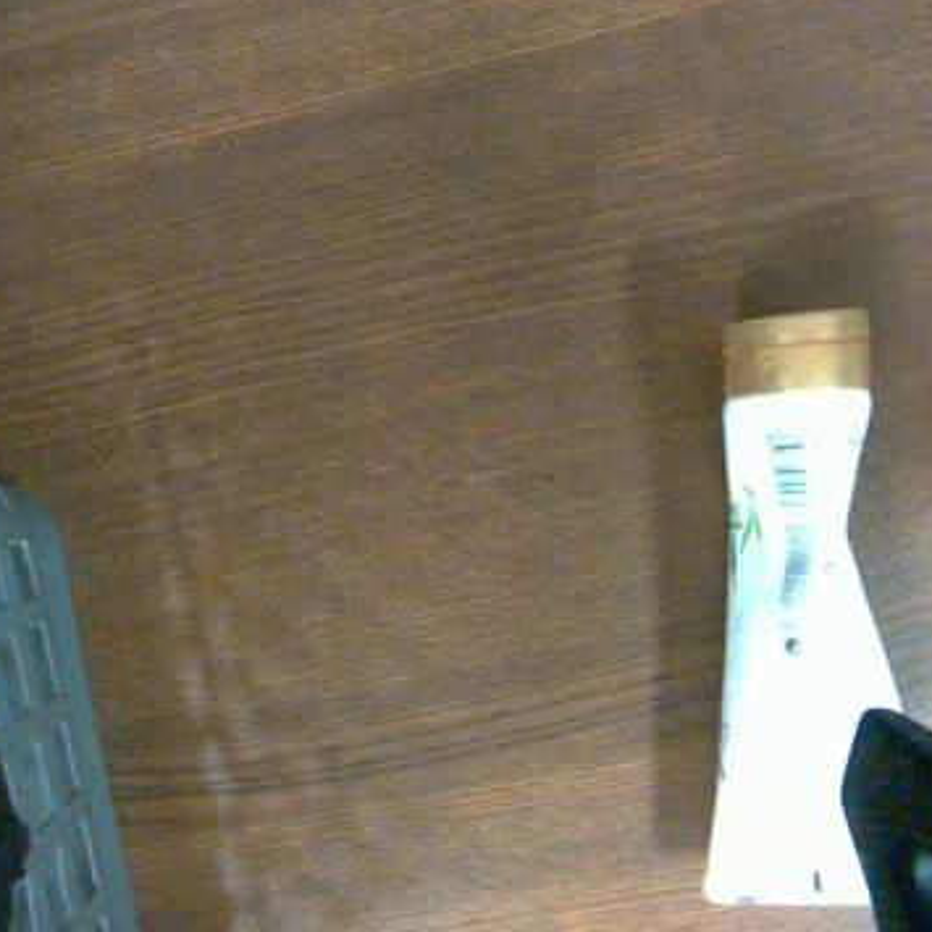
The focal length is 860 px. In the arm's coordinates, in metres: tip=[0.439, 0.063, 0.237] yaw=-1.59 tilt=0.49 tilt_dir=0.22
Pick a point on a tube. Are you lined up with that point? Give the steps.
Tube: pixel (809, 673)
Going straight down, the gripper lands at: (508, 561)
Offset right in the picture: about 0.107 m
Offset up in the picture: about -0.034 m
Picture right, in the arm's axes = (cos(yaw), sin(yaw)) = (cos(-1.59), sin(-1.59)) = (-0.019, -1.000)
Picture up, in the arm's axes = (-sin(yaw), cos(yaw)) = (1.000, -0.019)
Move = offset right * picture right + offset up * picture up = 0.107 * (-0.019, -1.000) + (-0.034) * (1.000, -0.019) = (-0.036, -0.106) m
Target = tip + move = (0.439, 0.063) + (-0.036, -0.106) = (0.403, -0.043) m
Distance to move = sqrt((-0.036)^2 + (-0.106)^2) = 0.112 m
Lined up (within 0.02 m)? 0.112 >= 0.02, so no
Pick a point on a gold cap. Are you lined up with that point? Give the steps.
Gold cap: pixel (791, 353)
Going straight down, the gripper lands at: (508, 561)
Offset right in the picture: about 0.099 m
Offset up in the picture: about 0.077 m
Picture right, in the arm's axes = (cos(yaw), sin(yaw)) = (cos(-1.59), sin(-1.59)) = (-0.019, -1.000)
Picture up, in the arm's axes = (-sin(yaw), cos(yaw)) = (1.000, -0.019)
Move = offset right * picture right + offset up * picture up = 0.099 * (-0.019, -1.000) + 0.077 * (1.000, -0.019) = (0.075, -0.100) m
Target = tip + move = (0.439, 0.063) + (0.075, -0.100) = (0.514, -0.037) m
Distance to move = sqrt(0.075^2 + (-0.100)^2) = 0.125 m
Lined up (within 0.02 m)? 0.125 >= 0.02, so no
